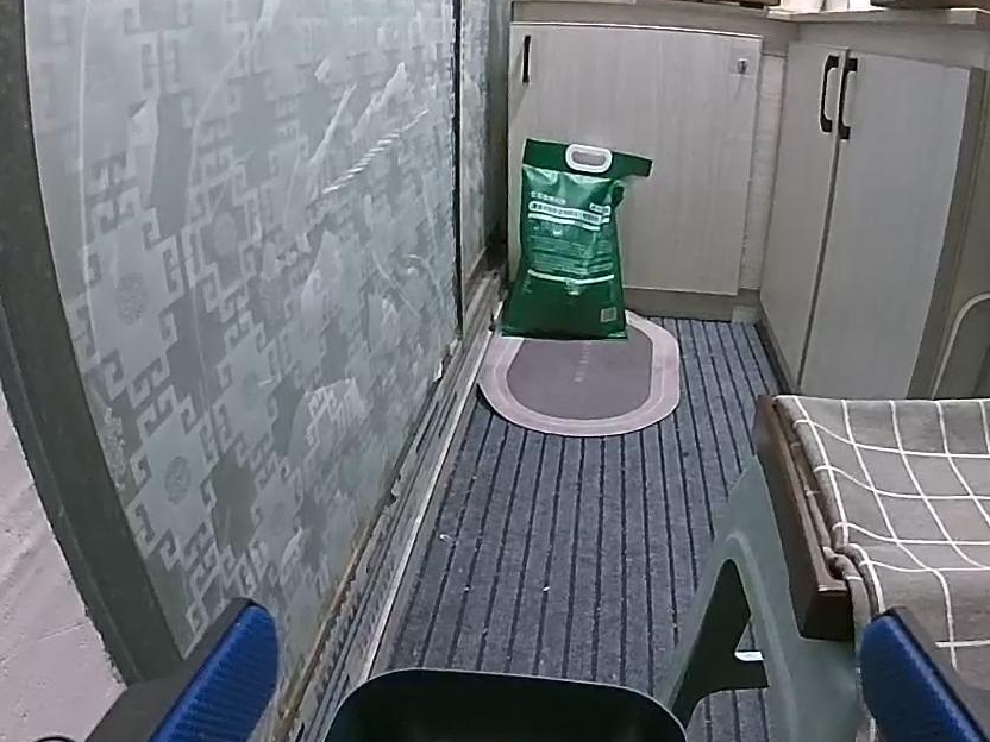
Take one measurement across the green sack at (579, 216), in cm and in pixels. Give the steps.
Actual size ~ 41.8 cm
Endpoints: (565, 337), (588, 147)
Size in pixels = sqrt((588 - 565)**2 + (337 - 147)**2) = 191 px
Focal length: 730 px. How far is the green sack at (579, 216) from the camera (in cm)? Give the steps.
Depth = focal length * actual size / size in pixels = 730 * 41.8 / 191 = 159.8 cm
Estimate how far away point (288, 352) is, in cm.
55.7
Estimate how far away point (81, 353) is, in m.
0.299
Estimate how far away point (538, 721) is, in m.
0.462
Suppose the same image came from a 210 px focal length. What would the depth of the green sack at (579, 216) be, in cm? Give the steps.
Depth = focal length * actual size / size in pixels = 210 * 41.8 / 191 = 46.0 cm
